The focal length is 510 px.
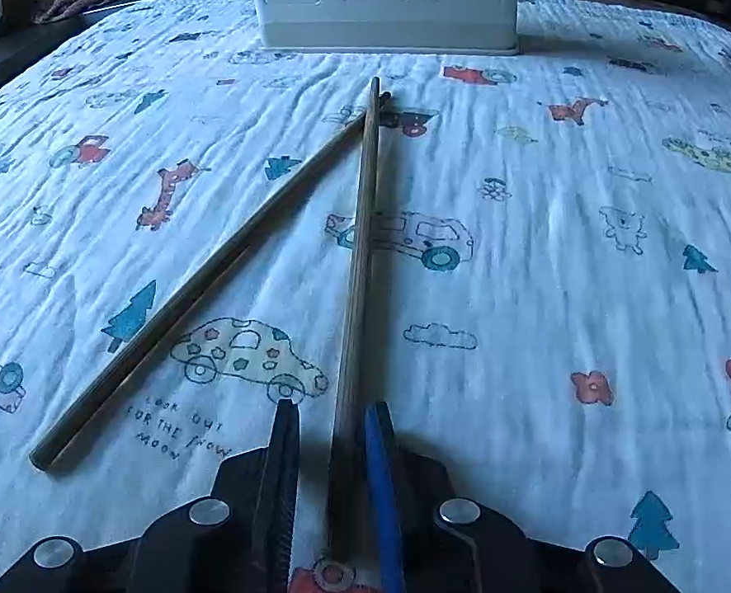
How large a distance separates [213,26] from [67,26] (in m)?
0.483

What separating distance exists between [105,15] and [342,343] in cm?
83.6

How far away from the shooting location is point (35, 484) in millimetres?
119

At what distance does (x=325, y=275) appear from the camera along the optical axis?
6.74 inches

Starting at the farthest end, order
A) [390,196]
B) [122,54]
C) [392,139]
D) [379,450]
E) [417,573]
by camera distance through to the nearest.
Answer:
1. [122,54]
2. [392,139]
3. [390,196]
4. [379,450]
5. [417,573]

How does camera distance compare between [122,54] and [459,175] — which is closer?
[459,175]

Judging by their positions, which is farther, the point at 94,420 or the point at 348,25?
the point at 348,25

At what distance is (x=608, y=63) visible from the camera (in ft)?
1.007

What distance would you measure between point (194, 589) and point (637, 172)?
0.232 meters

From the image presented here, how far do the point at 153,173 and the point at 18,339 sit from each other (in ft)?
0.354

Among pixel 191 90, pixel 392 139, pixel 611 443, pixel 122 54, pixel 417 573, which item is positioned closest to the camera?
pixel 417 573

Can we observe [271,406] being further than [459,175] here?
No

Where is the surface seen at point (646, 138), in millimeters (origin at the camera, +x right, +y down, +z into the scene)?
(149, -82, 230)

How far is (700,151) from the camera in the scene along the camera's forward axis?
0.222 metres

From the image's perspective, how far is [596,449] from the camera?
0.400ft

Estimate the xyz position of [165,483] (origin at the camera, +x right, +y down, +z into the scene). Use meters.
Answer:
(-0.052, 0.050, 0.121)

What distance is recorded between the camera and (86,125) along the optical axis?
28.0 cm

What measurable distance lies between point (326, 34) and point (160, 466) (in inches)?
12.11

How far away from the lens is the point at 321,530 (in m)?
0.112

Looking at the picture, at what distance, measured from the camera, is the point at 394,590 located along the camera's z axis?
0.226 ft

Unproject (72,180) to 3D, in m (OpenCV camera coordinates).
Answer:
(-0.155, -0.062, 0.233)

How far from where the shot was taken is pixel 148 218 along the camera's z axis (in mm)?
205

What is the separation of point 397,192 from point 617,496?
0.455ft
